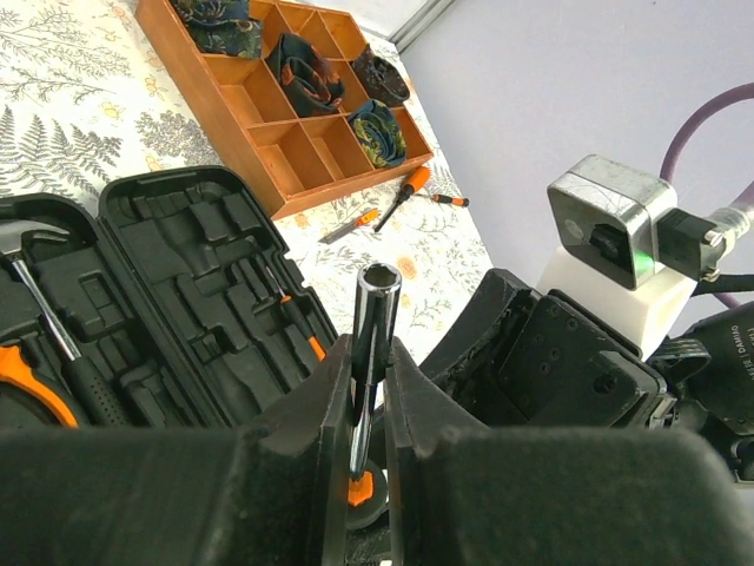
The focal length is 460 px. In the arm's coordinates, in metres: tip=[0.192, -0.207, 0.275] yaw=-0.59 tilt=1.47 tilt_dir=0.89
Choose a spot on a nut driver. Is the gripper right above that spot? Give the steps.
Nut driver: pixel (375, 308)
Going straight down, the gripper lands at: (123, 459)
Offset right in the image ≈ -0.030 m (measured in the arm's xy plane; from this camera angle, the point appears right of the landing spot)
Offset up in the image ≈ -0.011 m (measured in the arm's xy plane; from this camera angle, the point appears above the landing spot)
Image right, in the arm's axes = (cos(yaw), sin(yaw)) = (cos(-0.59), sin(-0.59)) = (0.831, -0.556)
Image up, in the arm's axes = (-sin(yaw), cos(yaw)) = (0.556, 0.831)
Move = offset right × image right + offset up × image up = -0.030 × (0.831, -0.556) + (-0.011) × (0.556, 0.831) = (-0.031, 0.008) m
New position = tip + move = (0.192, -0.207) + (-0.031, 0.008) = (0.161, -0.199) m
Distance to move = √((-0.031)² + 0.008²) = 0.032 m
Lined up (within 0.02 m)? 0.032 ≥ 0.02, so no
